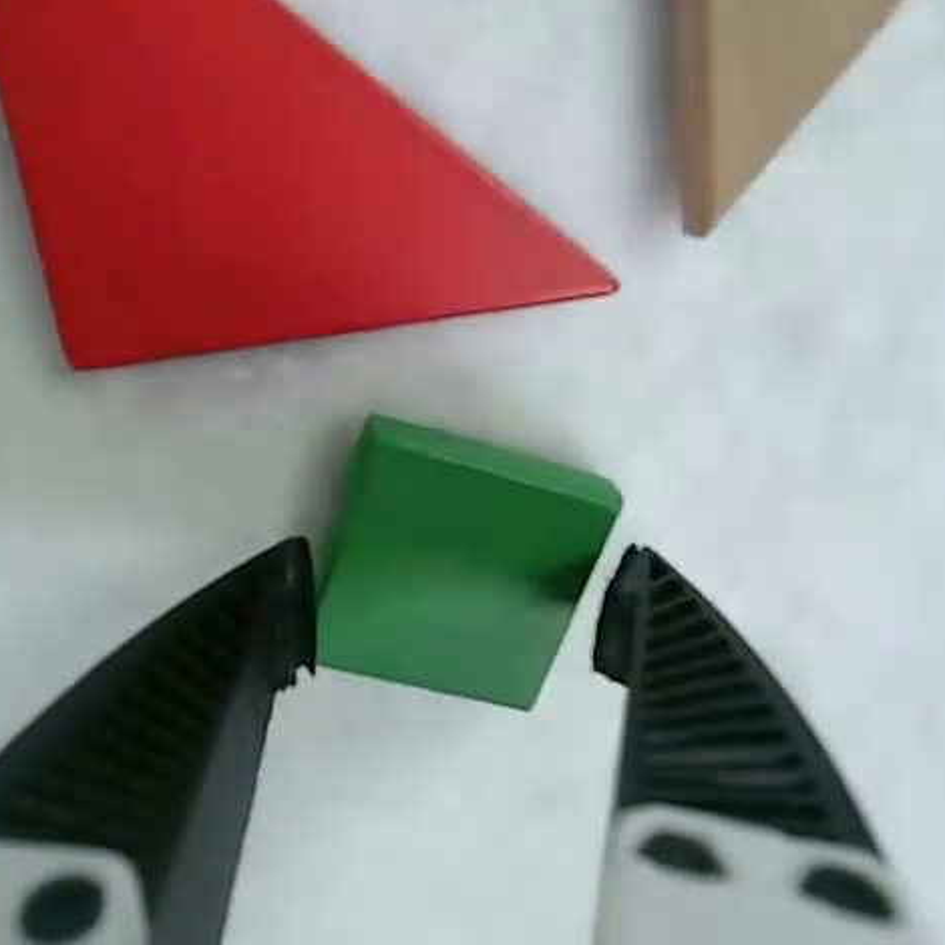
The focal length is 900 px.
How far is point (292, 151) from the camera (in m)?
0.10
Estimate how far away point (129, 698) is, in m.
0.10
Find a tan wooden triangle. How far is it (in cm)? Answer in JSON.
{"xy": [763, 45], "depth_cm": 9.8}
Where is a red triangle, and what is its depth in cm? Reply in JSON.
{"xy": [232, 190], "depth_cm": 10.4}
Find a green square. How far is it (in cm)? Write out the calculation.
Position in the image: (469, 541)
Edge pixels: (334, 536), (578, 597)
Size in pixels = √((578 - 334)² + (597 - 536)²) = 252 px
True size ≈ 3.3 cm
Distance = focal length · true size / size in pixels = 900 · 3.3 / 252 = 11.8 cm
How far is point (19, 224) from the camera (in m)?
0.11
